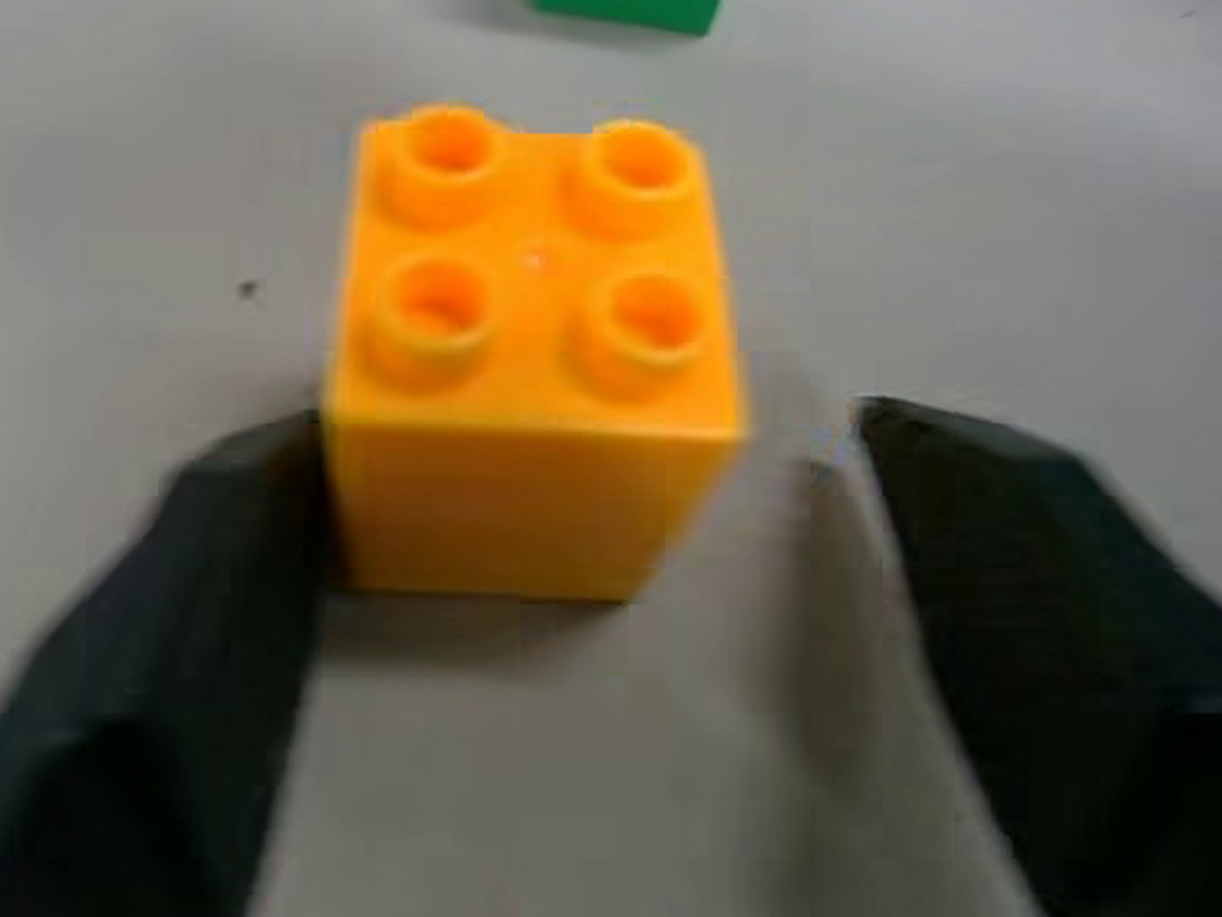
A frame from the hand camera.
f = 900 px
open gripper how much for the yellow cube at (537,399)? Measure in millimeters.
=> Roughly 33 millimeters.
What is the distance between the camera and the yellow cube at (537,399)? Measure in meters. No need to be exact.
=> Roughly 0.07 meters from the viewpoint.
